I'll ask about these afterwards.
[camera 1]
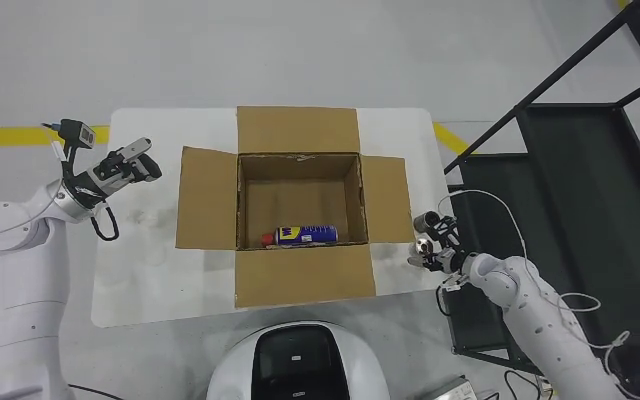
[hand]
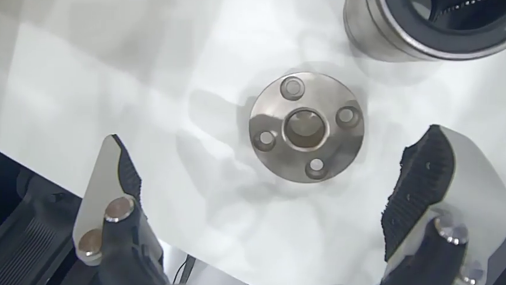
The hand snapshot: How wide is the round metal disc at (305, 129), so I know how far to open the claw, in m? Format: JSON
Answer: {"answer_m": 0.062}
